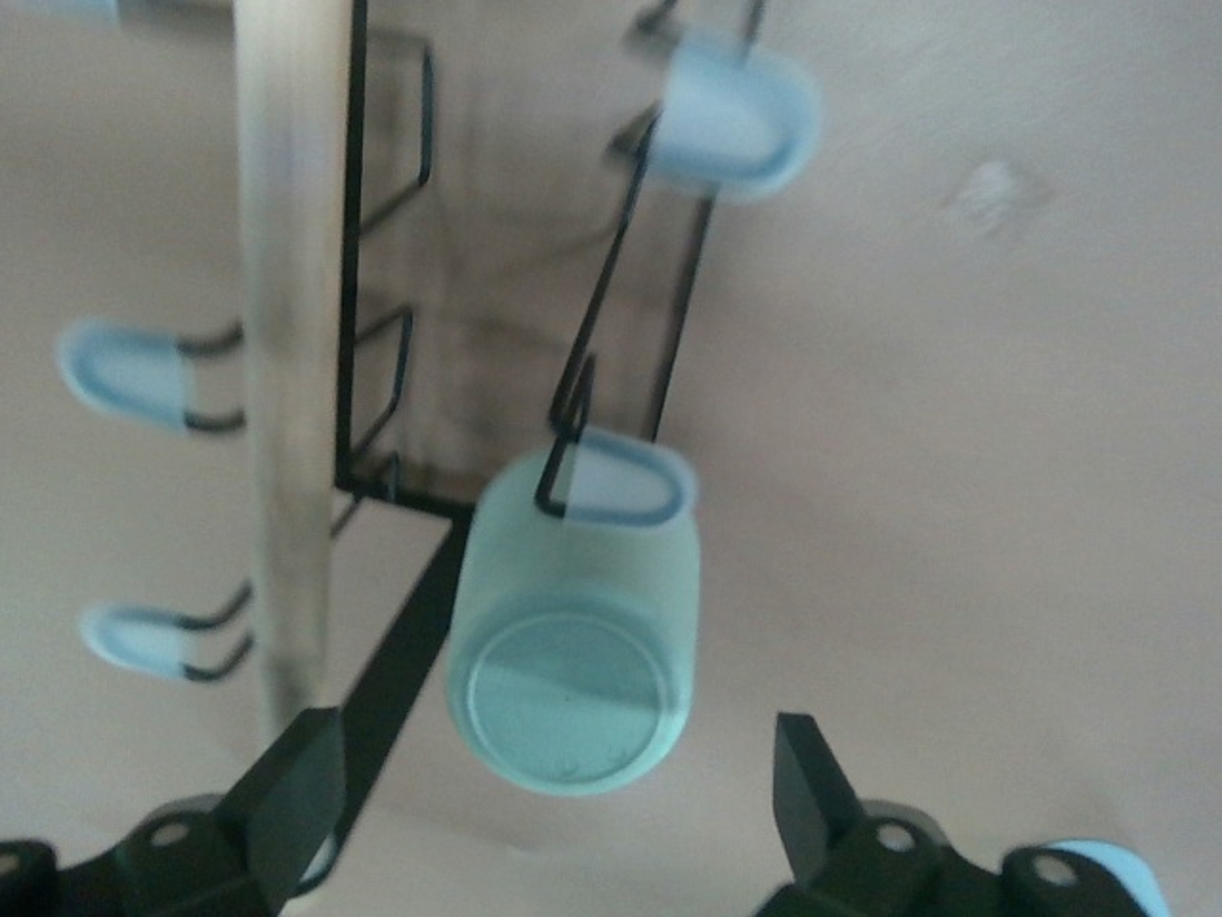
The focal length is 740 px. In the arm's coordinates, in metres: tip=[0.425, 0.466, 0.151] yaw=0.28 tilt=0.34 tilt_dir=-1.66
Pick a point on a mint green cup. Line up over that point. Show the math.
Mint green cup: at (573, 640)
Where the gripper would land: (580, 672)
Offset right in the image ~ -0.002 m
Offset up in the image ~ 0.009 m
Image right, in the arm's axes = (cos(yaw), sin(yaw)) = (cos(0.28), sin(0.28)) = (0.961, 0.276)
Image up, in the arm's axes = (-sin(yaw), cos(yaw)) = (-0.276, 0.961)
Move = offset right * image right + offset up * image up = -0.002 * (0.961, 0.276) + 0.009 * (-0.276, 0.961) = (-0.004, 0.008) m
Goal = tip + move = (0.425, 0.466) + (-0.004, 0.008) = (0.421, 0.474) m
Distance to move = sqrt((-0.004)**2 + 0.008**2) = 0.009 m
Already lined up (within 0.02 m)? 0.009 < 0.02, so yes
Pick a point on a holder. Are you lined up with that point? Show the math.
Holder: at (382, 411)
Where the gripper would land: (580, 672)
Offset right in the image ~ -0.106 m
Offset up in the image ~ 0.012 m
Image right, in the arm's axes = (cos(yaw), sin(yaw)) = (cos(0.28), sin(0.28)) = (0.961, 0.276)
Image up, in the arm's axes = (-sin(yaw), cos(yaw)) = (-0.276, 0.961)
Move = offset right * image right + offset up * image up = -0.106 * (0.961, 0.276) + 0.012 * (-0.276, 0.961) = (-0.105, -0.018) m
Goal = tip + move = (0.425, 0.466) + (-0.105, -0.018) = (0.320, 0.448) m
Distance to move = sqrt((-0.105)**2 + (-0.018)**2) = 0.107 m
Lined up (within 0.02 m)? 0.107 >= 0.02, so no
